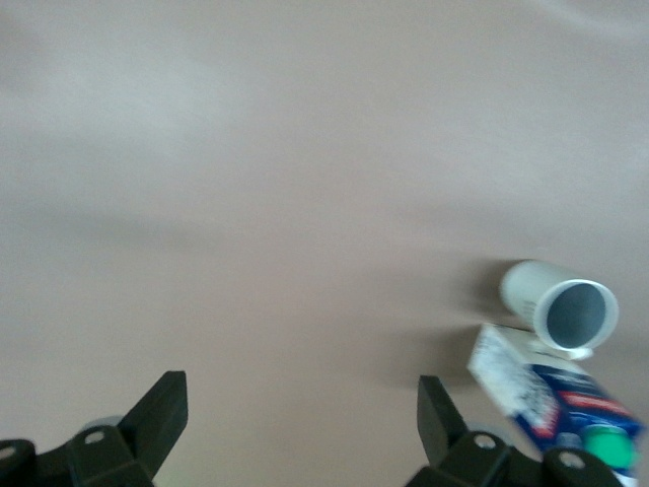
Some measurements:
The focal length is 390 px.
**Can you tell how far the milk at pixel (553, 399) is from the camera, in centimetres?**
38.3 centimetres.

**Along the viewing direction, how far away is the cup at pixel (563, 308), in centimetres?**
48.1 centimetres.

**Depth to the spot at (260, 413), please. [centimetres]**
55.2 centimetres.

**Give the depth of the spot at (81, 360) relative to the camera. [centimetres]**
53.2 centimetres.

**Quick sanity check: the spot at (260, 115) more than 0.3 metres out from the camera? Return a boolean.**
True

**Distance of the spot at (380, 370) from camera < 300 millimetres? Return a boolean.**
False

